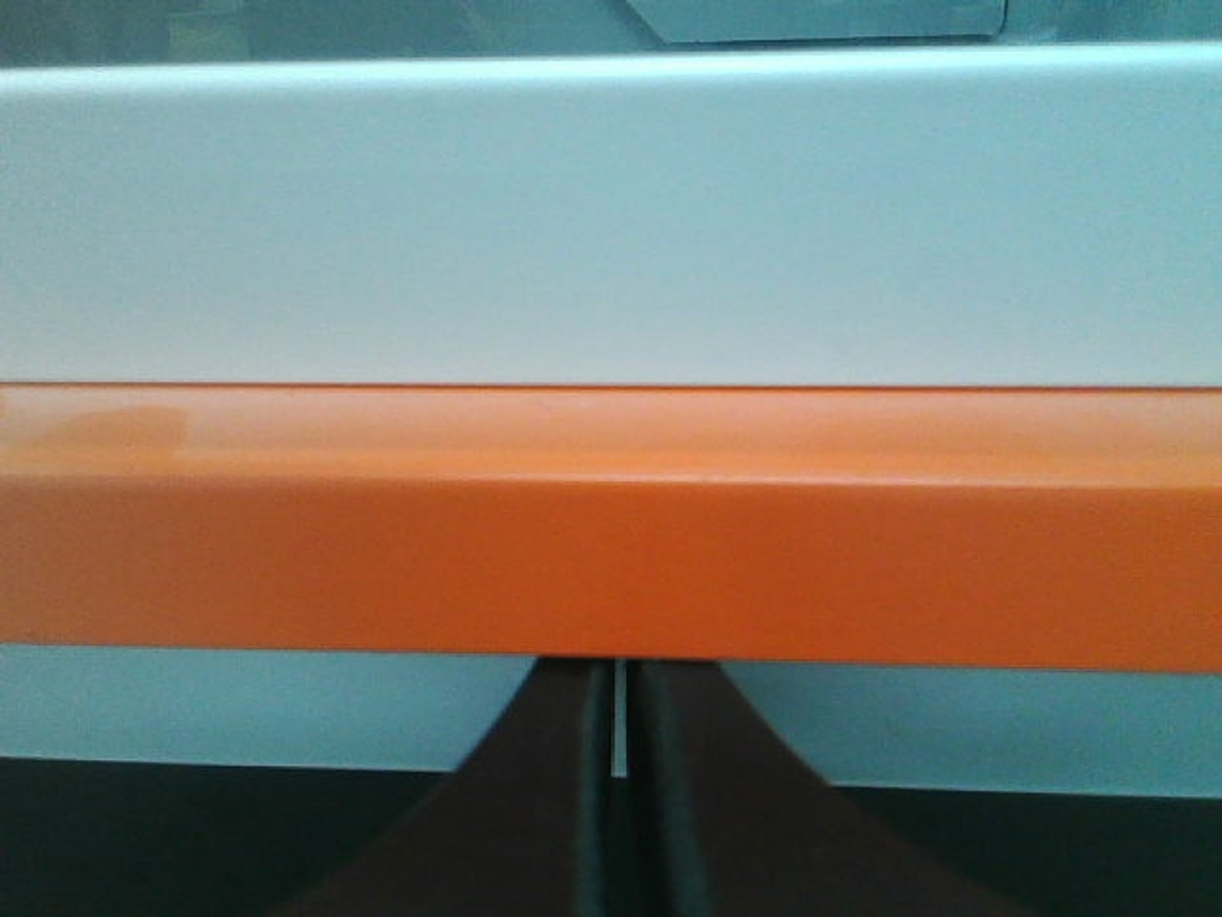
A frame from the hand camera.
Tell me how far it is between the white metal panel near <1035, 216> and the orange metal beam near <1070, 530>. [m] about 0.03 meters
